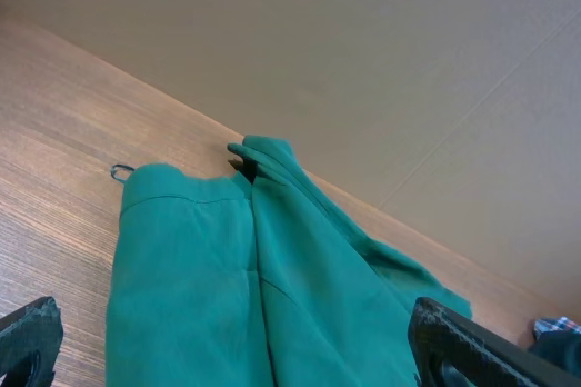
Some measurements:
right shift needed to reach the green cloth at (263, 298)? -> Yep.
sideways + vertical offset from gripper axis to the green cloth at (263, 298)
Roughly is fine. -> Right 22 millimetres / down 151 millimetres.
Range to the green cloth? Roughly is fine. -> Approx. 312 millimetres.
